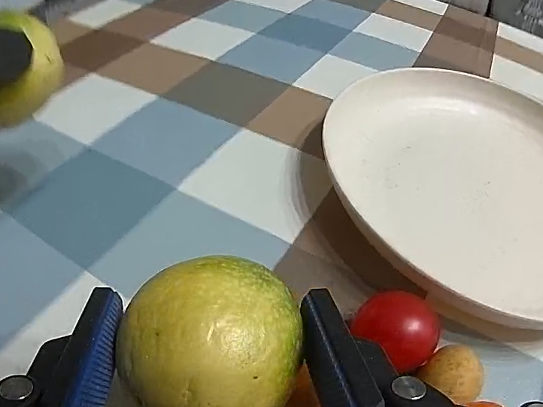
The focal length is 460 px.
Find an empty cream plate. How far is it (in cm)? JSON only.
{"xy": [483, 186], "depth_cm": 22.7}
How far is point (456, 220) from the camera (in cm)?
20.9
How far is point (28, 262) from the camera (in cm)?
19.7
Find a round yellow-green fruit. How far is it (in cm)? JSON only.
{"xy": [212, 352], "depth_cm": 9.4}
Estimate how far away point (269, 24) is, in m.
0.395
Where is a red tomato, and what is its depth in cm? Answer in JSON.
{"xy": [396, 329], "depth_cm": 14.0}
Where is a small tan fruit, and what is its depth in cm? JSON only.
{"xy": [453, 371], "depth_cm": 13.0}
